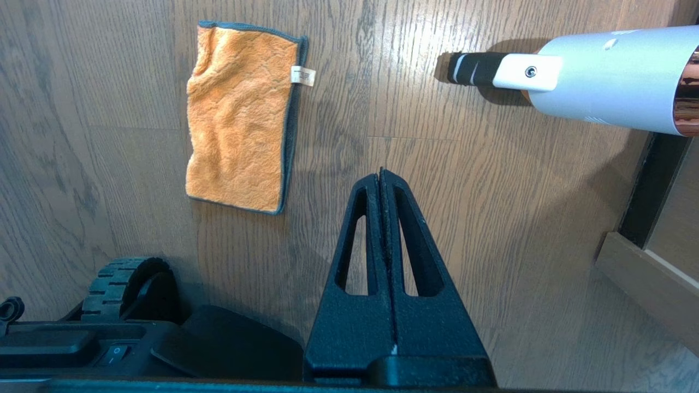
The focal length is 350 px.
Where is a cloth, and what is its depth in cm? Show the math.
Position in the image: (241, 90)
Opposite edges: (229, 204), (252, 26)
Size in pixels = √((252 - 229)² + (204 - 26)²) = 179 px
Actual size ≈ 23.7 cm
Distance = focal length · actual size / size in pixels = 350 · 23.7 / 179 = 46.3 cm
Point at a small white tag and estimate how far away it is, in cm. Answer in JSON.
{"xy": [302, 74], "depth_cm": 43.3}
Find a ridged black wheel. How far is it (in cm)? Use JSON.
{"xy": [124, 274], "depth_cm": 45.9}
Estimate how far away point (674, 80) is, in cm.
23.8
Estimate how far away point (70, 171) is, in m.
0.500
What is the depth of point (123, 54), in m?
0.440
